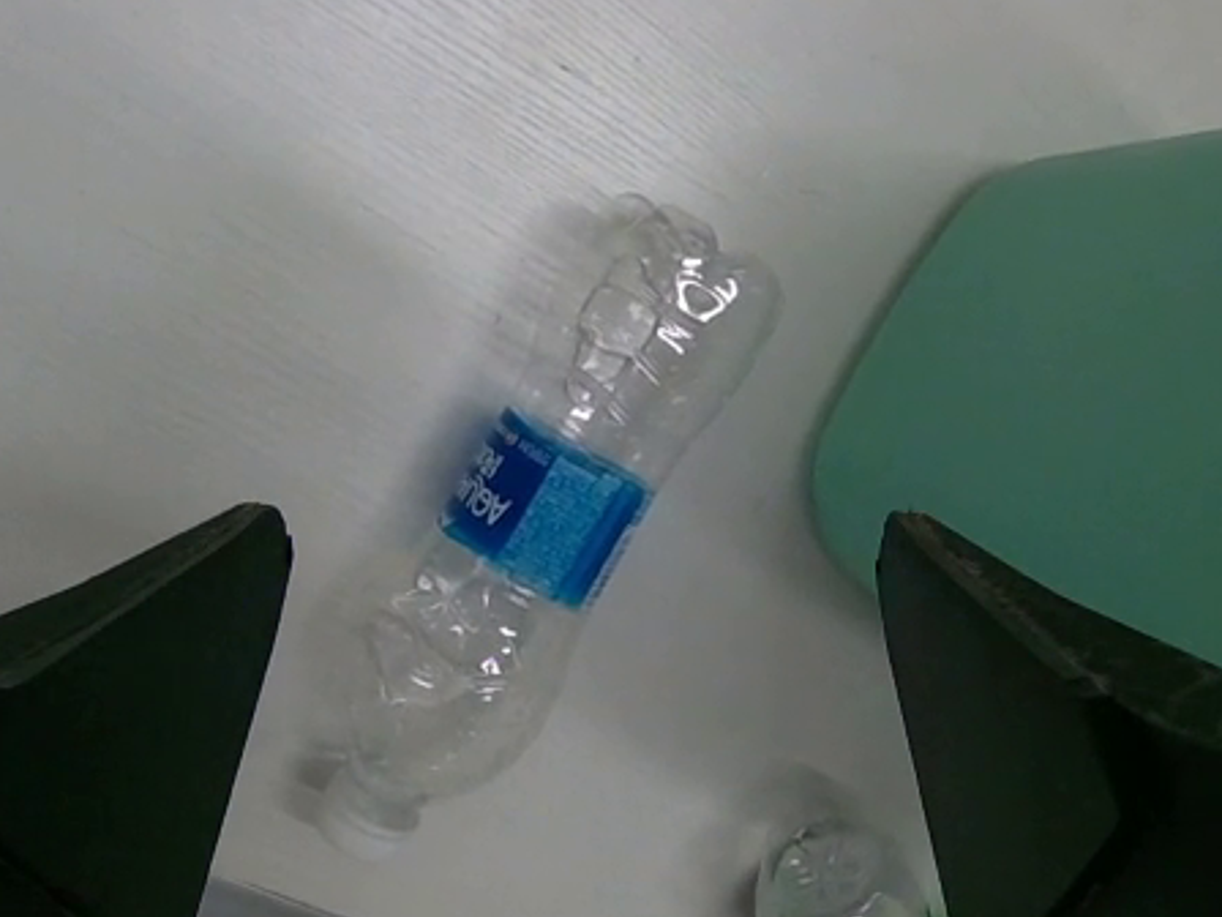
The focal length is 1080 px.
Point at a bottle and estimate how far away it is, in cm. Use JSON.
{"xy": [656, 326], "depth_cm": 37.3}
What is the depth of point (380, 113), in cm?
33.5
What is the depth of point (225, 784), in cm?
13.0
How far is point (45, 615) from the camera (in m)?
0.10
